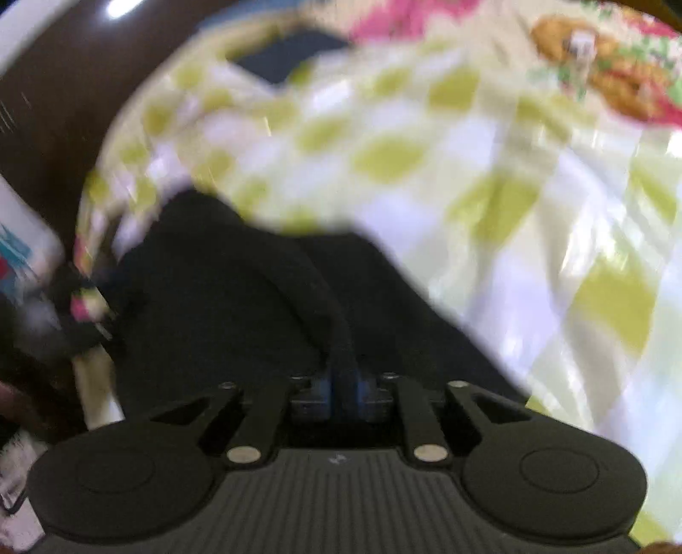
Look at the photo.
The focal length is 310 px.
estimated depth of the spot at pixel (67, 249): 68 cm
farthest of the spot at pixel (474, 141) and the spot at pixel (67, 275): The spot at pixel (67, 275)
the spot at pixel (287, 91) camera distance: 46 cm
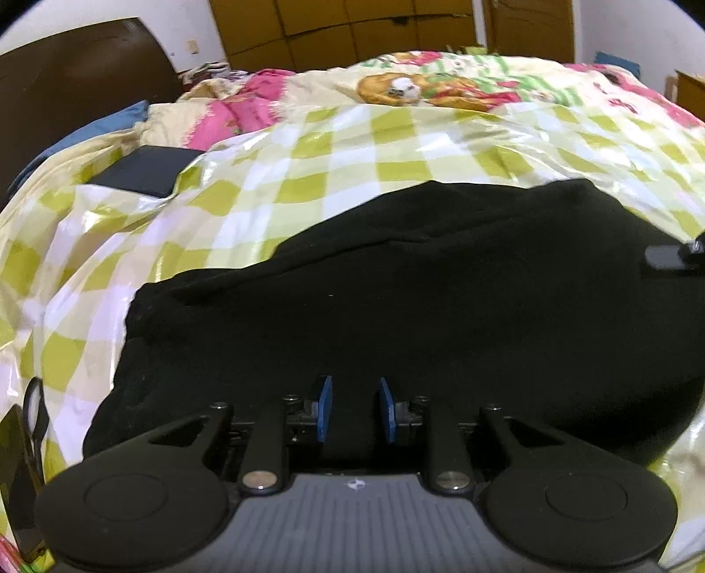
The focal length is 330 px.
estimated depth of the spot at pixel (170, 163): 48 cm
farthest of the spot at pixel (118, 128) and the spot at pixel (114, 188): The spot at pixel (118, 128)
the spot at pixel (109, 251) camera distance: 30 cm
